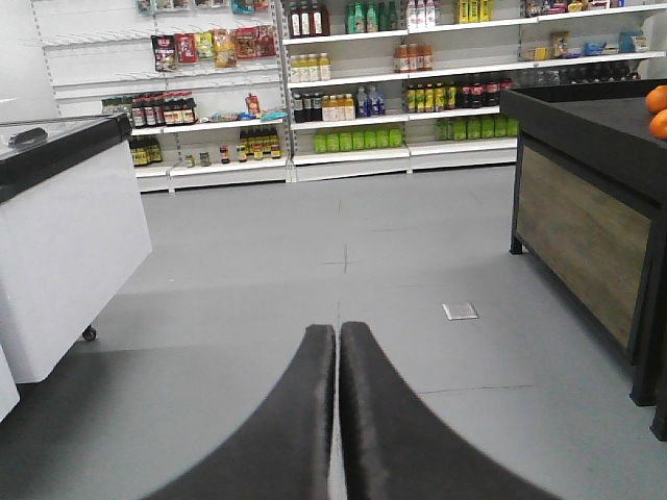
[INFO] camera-to-spot at (307, 42) distance: 12 ft
[INFO] deeper object, the dark display stand located at (583, 228) vs the small metal floor plate located at (458, 310): The small metal floor plate
[INFO] the spot at (310, 24) z distance from camera: 12 ft
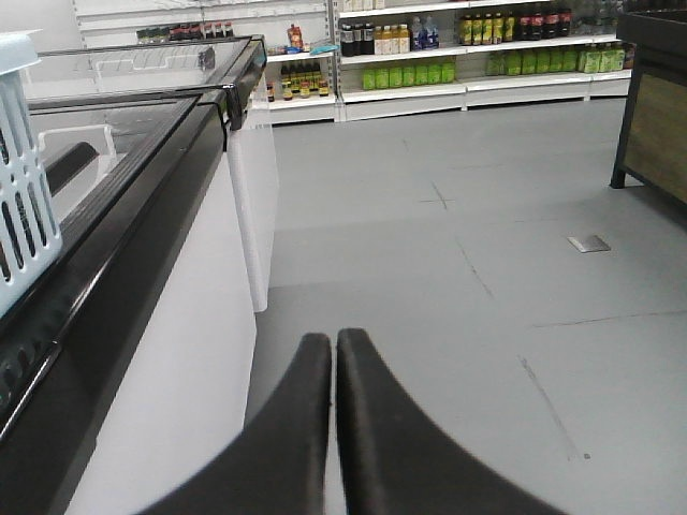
[INFO] camera-to-grey floor located at (483, 279) distance: 6 ft
[INFO] deeper object, the spot at (563, 260) vs the basket located at (22, 182): The spot at (563, 260)
[INFO] the spot at (183, 352) z distance from camera: 2 ft
